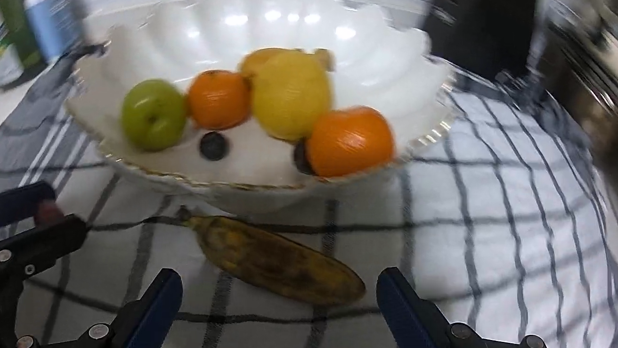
**Question:** What horizontal direction, left or right, takes the green apple to the lemon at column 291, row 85 in this picture?
**Answer:** right

**Question:** As the image shows it, is the white scalloped bowl at column 386, row 70 left or right of the green apple?
**Answer:** right

**Question:** Is the lemon narrower than a width of 3 centimeters?
**Answer:** no

